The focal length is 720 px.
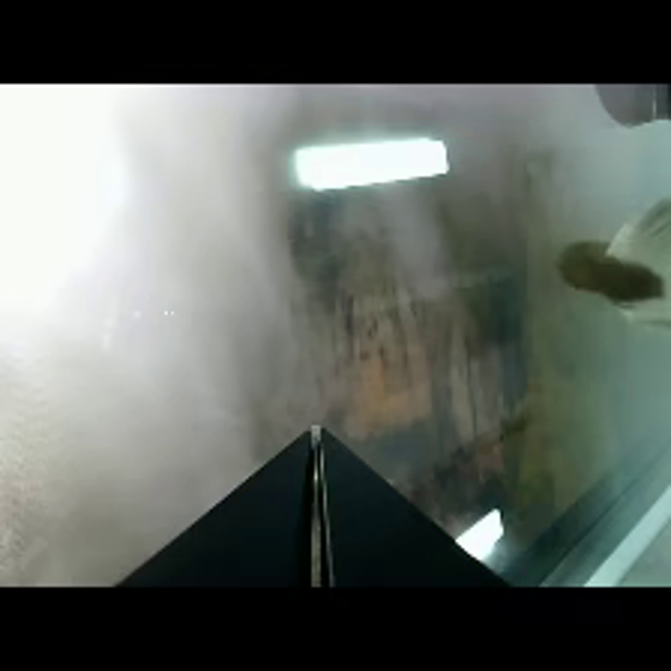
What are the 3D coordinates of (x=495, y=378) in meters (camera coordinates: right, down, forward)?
(0.149, 0.026, 0.586)

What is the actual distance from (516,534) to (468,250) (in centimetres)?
25.9

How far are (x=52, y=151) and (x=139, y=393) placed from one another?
116 mm

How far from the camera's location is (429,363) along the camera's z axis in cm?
51.7

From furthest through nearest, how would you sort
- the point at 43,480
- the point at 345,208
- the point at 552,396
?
the point at 552,396 → the point at 345,208 → the point at 43,480

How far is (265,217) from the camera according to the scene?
401 mm

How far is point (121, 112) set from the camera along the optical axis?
1.103ft

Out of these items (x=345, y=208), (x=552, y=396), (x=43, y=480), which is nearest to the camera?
(x=43, y=480)

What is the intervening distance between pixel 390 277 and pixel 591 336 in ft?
1.10

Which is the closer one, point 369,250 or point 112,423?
point 112,423

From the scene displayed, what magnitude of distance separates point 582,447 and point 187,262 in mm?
518

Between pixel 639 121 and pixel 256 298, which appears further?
pixel 639 121

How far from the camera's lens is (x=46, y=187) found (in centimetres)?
31.0

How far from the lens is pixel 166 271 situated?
35.5 cm

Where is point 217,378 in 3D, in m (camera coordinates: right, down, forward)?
(-0.050, 0.017, 0.377)

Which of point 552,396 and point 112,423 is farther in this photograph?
point 552,396

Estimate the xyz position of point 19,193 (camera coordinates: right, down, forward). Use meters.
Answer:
(-0.123, -0.065, 0.302)

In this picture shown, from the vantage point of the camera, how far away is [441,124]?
52.4 centimetres

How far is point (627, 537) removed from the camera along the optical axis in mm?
807

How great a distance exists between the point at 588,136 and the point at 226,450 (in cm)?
52.9

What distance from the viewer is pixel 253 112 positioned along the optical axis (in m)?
0.39

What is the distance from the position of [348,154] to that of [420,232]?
0.09 meters

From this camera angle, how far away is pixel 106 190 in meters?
0.33
